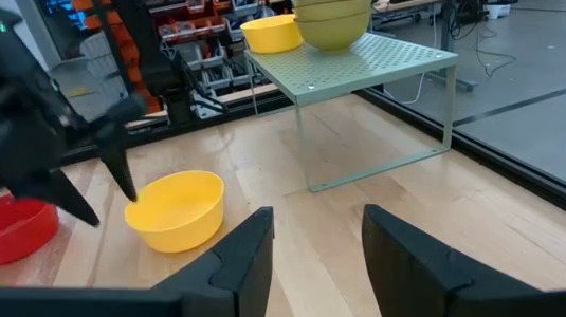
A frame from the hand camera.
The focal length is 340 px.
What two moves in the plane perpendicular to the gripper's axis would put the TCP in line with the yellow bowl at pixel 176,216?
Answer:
5.9 inches left, 6.7 inches down.
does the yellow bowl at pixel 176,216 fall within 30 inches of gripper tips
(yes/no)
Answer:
Yes.
